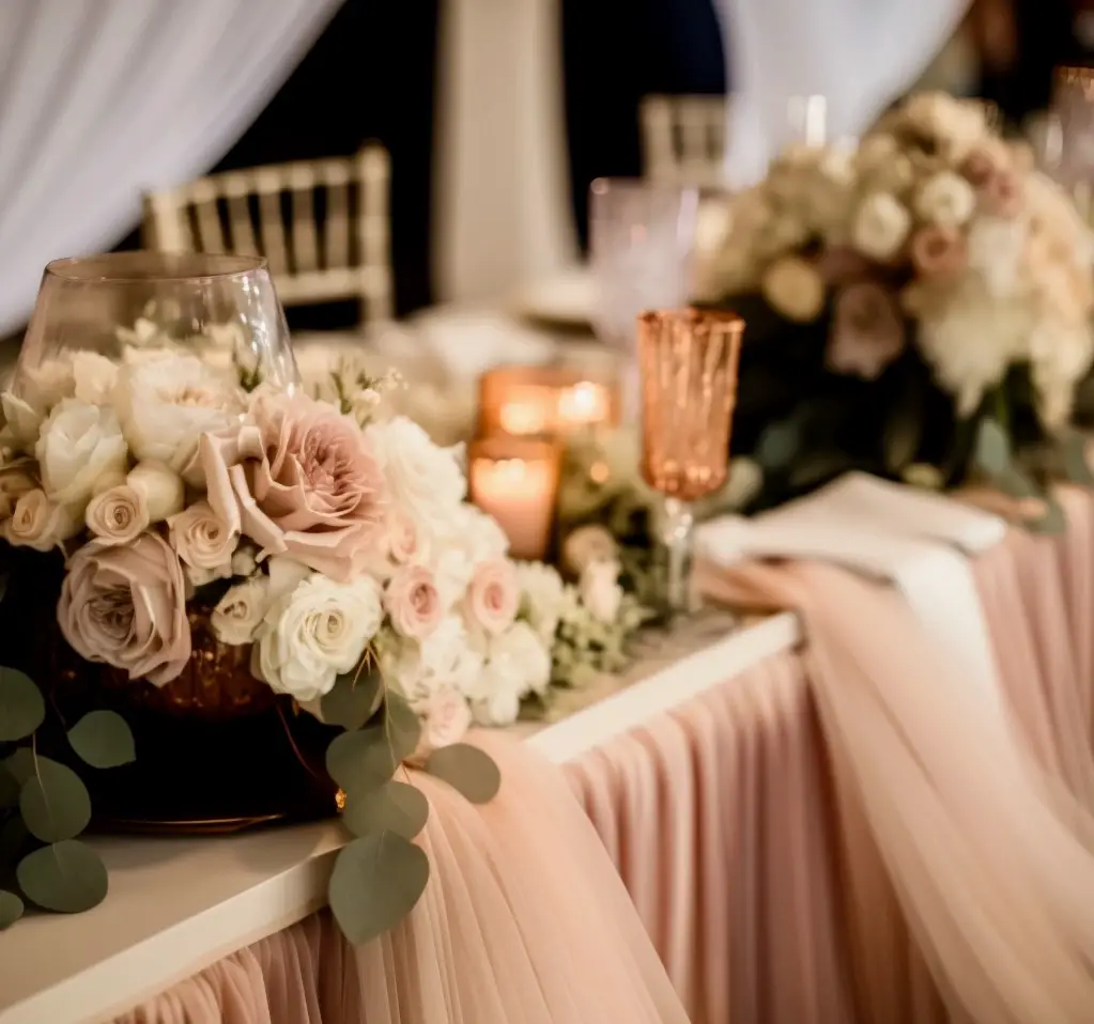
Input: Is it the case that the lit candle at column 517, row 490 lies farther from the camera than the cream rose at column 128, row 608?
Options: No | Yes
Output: Yes
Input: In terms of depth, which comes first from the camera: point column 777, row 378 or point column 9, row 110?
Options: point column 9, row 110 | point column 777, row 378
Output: point column 9, row 110
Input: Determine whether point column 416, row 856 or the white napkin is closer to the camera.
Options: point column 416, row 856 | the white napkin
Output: point column 416, row 856
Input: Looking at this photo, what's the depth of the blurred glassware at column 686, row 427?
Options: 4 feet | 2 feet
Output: 4 feet
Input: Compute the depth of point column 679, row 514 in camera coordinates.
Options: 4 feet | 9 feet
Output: 4 feet
